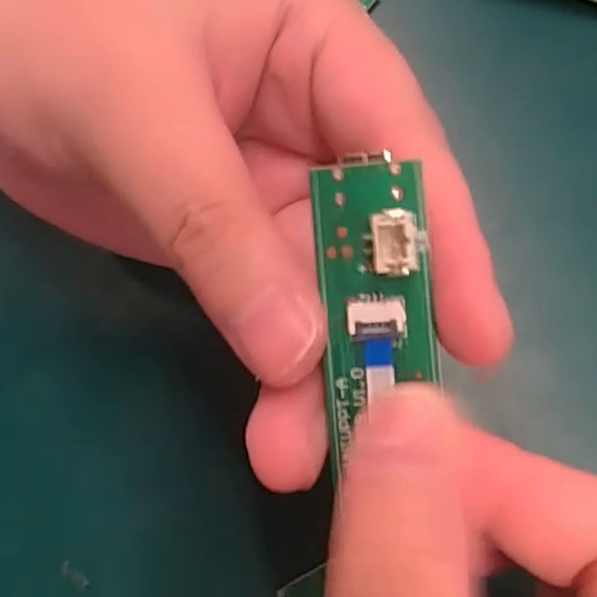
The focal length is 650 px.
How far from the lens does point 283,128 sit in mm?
123

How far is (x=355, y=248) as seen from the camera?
0.097 m

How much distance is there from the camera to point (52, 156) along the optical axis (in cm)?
11.7

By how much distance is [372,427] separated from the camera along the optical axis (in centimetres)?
8.8

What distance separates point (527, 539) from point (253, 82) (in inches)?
3.46

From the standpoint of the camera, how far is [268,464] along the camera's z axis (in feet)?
0.319

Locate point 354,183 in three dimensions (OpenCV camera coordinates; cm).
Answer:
(0.8, -1.7, 9.6)

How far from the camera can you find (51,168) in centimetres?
12.1

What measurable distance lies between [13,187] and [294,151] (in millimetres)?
67

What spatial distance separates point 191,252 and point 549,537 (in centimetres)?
6.6

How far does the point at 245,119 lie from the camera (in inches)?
4.82

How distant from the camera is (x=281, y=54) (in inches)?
4.44

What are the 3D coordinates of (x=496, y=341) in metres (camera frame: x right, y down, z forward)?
(0.028, 0.006, 0.090)

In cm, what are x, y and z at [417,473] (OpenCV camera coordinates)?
(1.5, 2.2, 8.4)

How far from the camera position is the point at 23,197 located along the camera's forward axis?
0.500 feet
